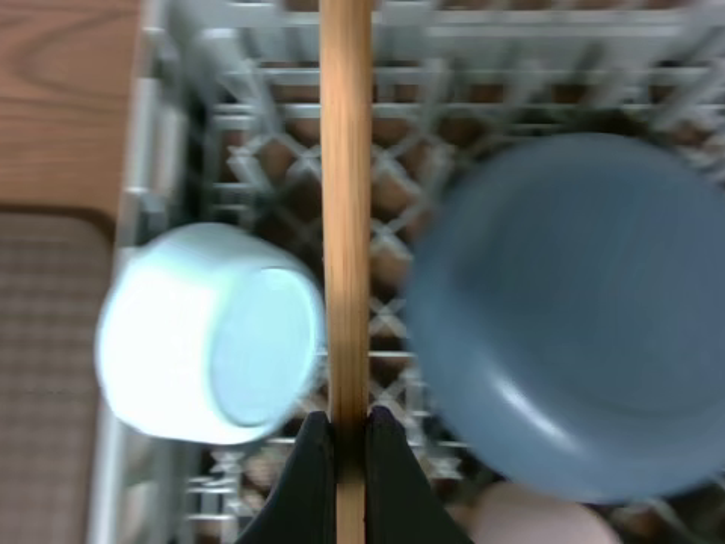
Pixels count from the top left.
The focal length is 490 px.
Which sits further from the lens, the point at (401, 108) or the point at (461, 298)?
A) the point at (401, 108)
B) the point at (461, 298)
A) the point at (401, 108)
How far away does the point at (535, 123) sit from the point where this was shot?
A) 69.3 centimeters
B) 34.6 centimeters
B) 34.6 centimeters
dist the point at (275, 34) to the point at (609, 469)?
A) 15.9 centimeters
B) 31.7 centimeters
B) 31.7 centimeters
How far off is the point at (609, 469) from whoever took this picture?
A) 39.0 centimeters
B) 22.5 centimeters
B) 22.5 centimeters
How far into the scene is the point at (70, 132), counting from the camera?
A) 81.2 centimeters
B) 16.8 centimeters
C) 178.2 centimeters
D) 37.0 centimeters
D) 37.0 centimeters
Where along the depth axis is the point at (651, 182), counting from the camera?
A) 45.4 centimeters
B) 24.8 centimeters
C) 83.1 centimeters
B) 24.8 centimeters
distance from camera to the point at (275, 34)?
A) 15.8 centimeters
B) 66.2 centimeters
C) 7.7 centimeters
D) 32.3 centimeters
D) 32.3 centimeters
